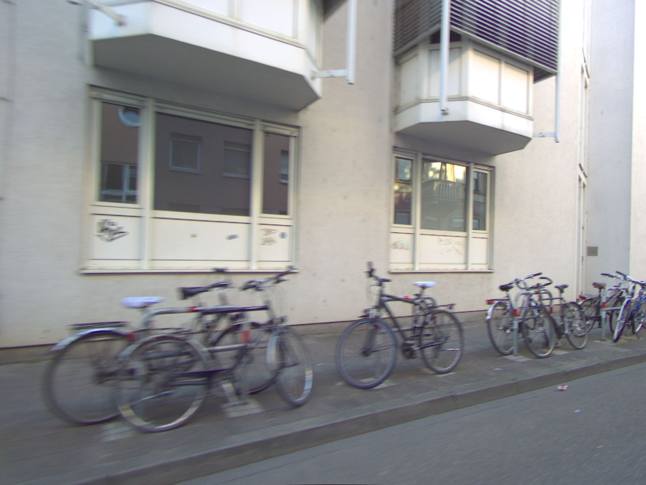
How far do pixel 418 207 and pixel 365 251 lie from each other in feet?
5.24

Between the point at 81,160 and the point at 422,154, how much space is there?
17.7ft

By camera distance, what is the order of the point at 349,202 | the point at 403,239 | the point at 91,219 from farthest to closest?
the point at 403,239
the point at 349,202
the point at 91,219

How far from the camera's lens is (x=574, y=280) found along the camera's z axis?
10.7 meters

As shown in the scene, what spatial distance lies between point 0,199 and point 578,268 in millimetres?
13299

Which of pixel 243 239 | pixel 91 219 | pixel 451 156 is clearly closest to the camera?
pixel 91 219

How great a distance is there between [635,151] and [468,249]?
7584mm

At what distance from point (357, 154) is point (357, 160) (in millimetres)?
81

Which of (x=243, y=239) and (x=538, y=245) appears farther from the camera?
(x=538, y=245)

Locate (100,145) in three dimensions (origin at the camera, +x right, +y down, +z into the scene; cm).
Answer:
(-451, -189, 823)

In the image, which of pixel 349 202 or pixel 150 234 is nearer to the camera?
pixel 150 234

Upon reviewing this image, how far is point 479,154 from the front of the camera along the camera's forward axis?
26.4 ft

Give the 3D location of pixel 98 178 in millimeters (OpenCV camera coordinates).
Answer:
(-4504, -1244, 8160)

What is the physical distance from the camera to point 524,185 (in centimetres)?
880

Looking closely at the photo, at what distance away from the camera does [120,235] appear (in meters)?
5.02

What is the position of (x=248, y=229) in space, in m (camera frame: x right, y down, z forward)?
(-1.07, -0.18, 5.75)

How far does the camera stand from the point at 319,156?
6199mm

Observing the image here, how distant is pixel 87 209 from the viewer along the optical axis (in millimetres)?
4813

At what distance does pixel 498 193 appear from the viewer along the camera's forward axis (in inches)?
327

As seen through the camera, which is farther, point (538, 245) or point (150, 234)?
point (538, 245)

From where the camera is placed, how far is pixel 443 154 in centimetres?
765

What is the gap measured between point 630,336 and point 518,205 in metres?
3.23

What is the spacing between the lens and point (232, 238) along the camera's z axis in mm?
5681
